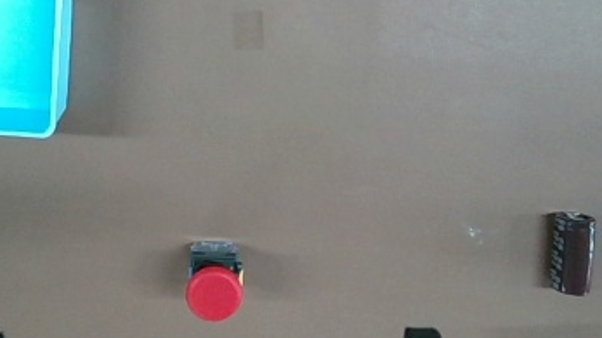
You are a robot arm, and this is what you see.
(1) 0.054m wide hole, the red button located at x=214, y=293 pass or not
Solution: yes
